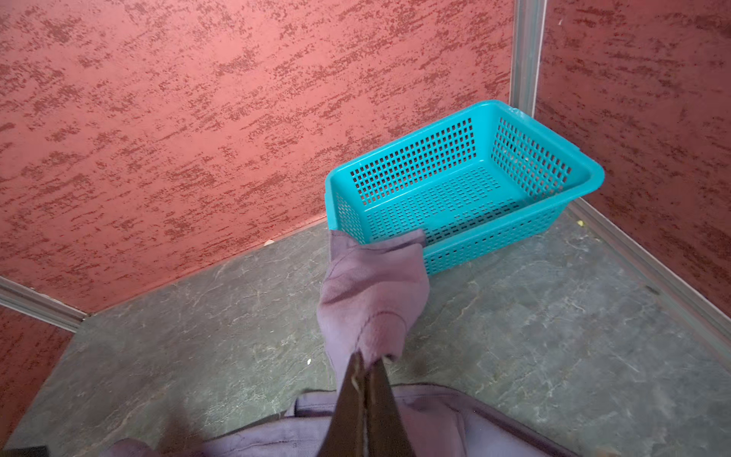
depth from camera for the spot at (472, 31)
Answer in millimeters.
Maybe 425 mm.
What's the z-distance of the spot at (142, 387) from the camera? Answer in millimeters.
The camera is 483 mm from the spot at (142, 387).
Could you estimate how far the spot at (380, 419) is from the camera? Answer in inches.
Its depth is about 2.6 in.
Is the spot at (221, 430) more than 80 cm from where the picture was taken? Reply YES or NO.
NO.
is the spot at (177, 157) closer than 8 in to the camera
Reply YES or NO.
NO.
